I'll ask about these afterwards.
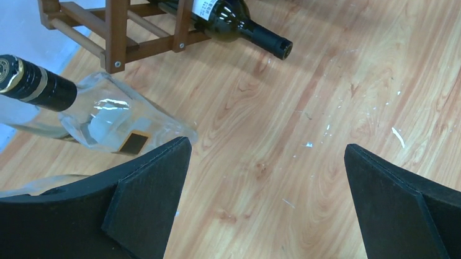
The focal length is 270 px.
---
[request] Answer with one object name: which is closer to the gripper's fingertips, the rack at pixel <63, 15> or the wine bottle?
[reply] wine bottle
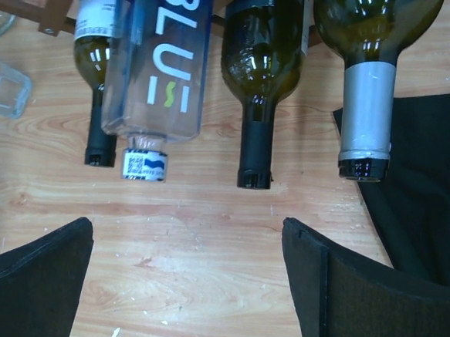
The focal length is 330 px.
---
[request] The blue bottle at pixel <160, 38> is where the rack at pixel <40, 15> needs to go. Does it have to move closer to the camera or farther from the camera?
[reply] closer
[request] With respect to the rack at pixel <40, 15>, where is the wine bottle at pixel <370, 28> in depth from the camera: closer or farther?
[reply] closer
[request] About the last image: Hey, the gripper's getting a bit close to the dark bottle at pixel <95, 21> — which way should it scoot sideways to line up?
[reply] left
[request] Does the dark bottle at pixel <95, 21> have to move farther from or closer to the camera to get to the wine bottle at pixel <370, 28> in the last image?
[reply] closer
